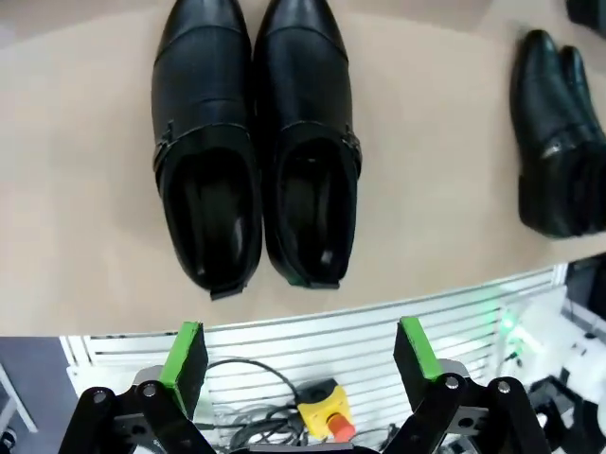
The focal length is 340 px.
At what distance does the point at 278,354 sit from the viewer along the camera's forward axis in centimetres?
53.2

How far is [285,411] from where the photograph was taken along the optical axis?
54.8 cm

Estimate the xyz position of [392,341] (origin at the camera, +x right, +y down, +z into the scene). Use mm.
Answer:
(161, 195, 578)

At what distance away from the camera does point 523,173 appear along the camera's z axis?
381 mm

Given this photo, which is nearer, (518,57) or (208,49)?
(208,49)

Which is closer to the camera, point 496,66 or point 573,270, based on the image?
point 496,66

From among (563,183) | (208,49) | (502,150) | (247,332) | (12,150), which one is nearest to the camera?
(208,49)

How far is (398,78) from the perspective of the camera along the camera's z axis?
1.057 feet

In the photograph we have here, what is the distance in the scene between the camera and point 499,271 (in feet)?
1.366

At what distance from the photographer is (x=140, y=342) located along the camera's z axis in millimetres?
473

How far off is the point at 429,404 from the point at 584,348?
2.144ft

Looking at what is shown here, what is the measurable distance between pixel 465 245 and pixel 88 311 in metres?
0.439

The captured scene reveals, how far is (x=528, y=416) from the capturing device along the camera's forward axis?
0.073 meters

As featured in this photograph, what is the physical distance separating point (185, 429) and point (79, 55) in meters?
0.331

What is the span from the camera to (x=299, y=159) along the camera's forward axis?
0.230 metres

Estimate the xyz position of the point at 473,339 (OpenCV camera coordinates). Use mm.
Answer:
(353, 220, 623)

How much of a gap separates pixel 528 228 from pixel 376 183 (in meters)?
0.258
